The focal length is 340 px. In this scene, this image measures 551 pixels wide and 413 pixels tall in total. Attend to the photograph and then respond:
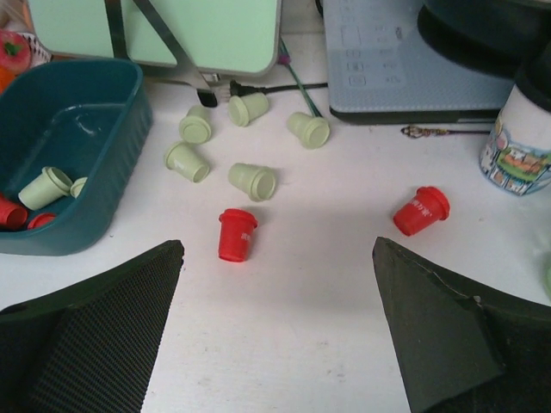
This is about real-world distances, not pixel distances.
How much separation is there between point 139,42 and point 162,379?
0.376 meters

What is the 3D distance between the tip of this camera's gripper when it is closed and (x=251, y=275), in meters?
0.163

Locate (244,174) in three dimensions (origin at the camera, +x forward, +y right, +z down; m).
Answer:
(0.336, -0.034, -0.034)

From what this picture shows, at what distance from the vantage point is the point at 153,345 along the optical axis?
0.119 metres

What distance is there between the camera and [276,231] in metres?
0.329

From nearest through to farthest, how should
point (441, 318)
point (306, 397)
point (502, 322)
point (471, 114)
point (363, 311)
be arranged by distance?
point (502, 322), point (441, 318), point (306, 397), point (363, 311), point (471, 114)

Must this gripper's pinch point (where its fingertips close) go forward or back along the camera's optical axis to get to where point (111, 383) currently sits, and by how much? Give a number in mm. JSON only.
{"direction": "back", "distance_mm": 59}

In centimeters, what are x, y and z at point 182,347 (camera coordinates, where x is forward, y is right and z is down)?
(27.3, -7.7, 11.3)

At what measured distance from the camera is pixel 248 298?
293mm

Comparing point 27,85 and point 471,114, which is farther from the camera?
point 27,85

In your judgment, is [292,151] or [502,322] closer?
[502,322]

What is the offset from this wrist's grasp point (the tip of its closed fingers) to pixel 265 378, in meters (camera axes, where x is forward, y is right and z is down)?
(0.108, -0.004, 0.112)

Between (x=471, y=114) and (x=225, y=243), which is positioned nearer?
(x=225, y=243)

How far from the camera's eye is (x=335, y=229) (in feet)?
1.067

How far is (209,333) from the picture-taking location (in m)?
0.278

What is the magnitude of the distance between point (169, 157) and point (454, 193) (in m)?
0.296

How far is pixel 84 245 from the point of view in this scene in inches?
12.69

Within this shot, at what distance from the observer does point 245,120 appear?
1.315 feet

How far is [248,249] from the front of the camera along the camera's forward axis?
319 millimetres

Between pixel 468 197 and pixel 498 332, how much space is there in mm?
311

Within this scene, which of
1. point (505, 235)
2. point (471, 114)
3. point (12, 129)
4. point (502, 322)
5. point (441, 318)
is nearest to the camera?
point (502, 322)

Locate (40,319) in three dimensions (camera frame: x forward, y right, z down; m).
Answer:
(0.066, -0.047, 0.022)

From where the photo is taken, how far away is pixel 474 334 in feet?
0.236

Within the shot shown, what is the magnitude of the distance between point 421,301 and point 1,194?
16.29 inches

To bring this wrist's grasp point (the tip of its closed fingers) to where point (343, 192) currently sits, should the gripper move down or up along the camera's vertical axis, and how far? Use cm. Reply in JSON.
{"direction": "up", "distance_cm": 3.5}

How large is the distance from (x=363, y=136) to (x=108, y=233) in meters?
0.297

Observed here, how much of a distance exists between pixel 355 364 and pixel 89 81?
43.9cm
